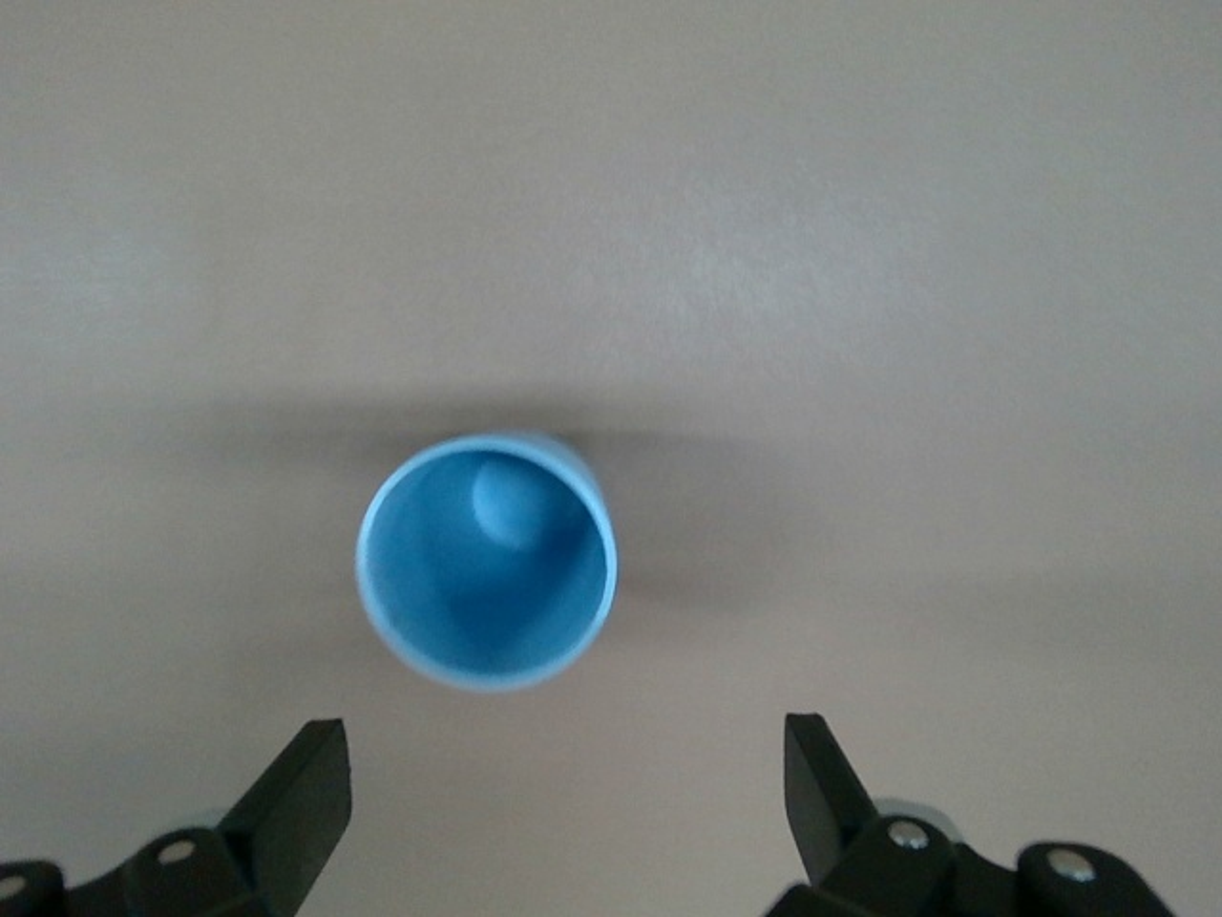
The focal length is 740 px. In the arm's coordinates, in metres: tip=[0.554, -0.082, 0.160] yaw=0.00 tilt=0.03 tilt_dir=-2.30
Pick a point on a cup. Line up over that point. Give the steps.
Cup: pixel (485, 543)
Where the gripper would land: (583, 624)
Error right in the image ≈ -0.048 m
Error up in the image ≈ 0.002 m
Image right, in the arm's axes = (cos(yaw), sin(yaw)) = (cos(0.00), sin(0.00)) = (1.000, 0.000)
Image up, in the arm's axes = (-sin(yaw), cos(yaw)) = (0.000, 1.000)
Move = error right × image right + error up × image up = -0.048 × (1.000, 0.000) + 0.002 × (0.000, 1.000) = (-0.048, 0.002) m
New position = tip + move = (0.554, -0.082) + (-0.048, 0.002) = (0.506, -0.080) m
Distance to move = √((-0.048)² + 0.002²) = 0.048 m
Lined up before moving (within 0.02 m)? 0.048 ≥ 0.02, so no
